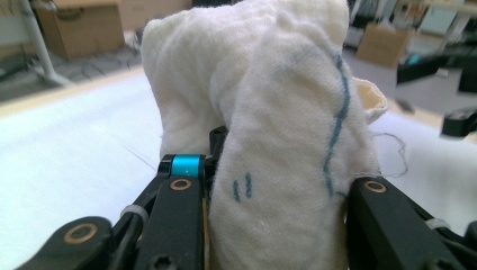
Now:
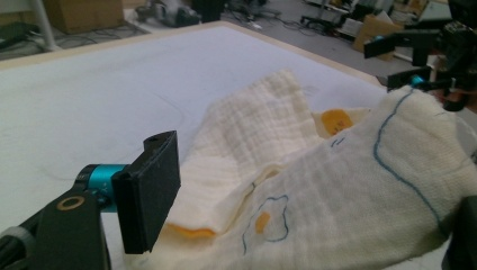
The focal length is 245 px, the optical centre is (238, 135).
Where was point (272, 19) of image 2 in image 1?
hidden
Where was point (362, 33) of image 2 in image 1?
[365, 43]
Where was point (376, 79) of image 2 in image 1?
[395, 105]
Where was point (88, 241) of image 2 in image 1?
on the gripper
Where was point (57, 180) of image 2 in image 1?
out of view
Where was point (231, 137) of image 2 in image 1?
hidden
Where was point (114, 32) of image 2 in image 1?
[114, 55]
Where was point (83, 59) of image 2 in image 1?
[53, 109]
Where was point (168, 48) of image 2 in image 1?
hidden
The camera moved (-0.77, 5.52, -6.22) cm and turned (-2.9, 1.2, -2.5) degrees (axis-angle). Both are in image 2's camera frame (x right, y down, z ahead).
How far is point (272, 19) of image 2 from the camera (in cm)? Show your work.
Same point in image 1: hidden, so can't triangulate
Depth ~ 331.0 cm
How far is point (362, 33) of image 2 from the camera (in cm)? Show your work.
Same point in image 1: (365, 43)
Lens distortion: small
Without the rotation = (365, 43) rotated by (2.9, -1.2, 2.5) degrees = (365, 35)
Parallax in x = 365 - 362 = 3 px, too small to triangulate
Depth ~ 270.9 cm
